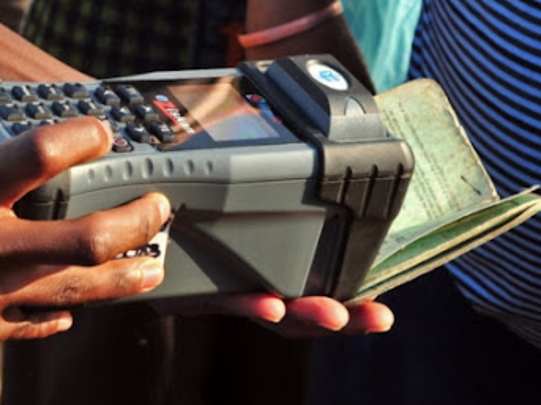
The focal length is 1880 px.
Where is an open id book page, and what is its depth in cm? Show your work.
Position in the image: (439, 191)
Opposite edges: (437, 267), (439, 85)
Span in the image = sqrt((439 - 437)^2 + (267 - 85)^2) = 182 px
True span: about 8.2 cm
Depth = focal length * true span / span in the image = 1880 * 8.2 / 182 = 84.7 cm
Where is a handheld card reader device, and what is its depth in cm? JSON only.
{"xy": [221, 169], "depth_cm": 75.1}
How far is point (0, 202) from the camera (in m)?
0.709
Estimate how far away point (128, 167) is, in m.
0.741
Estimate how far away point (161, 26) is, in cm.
133.8
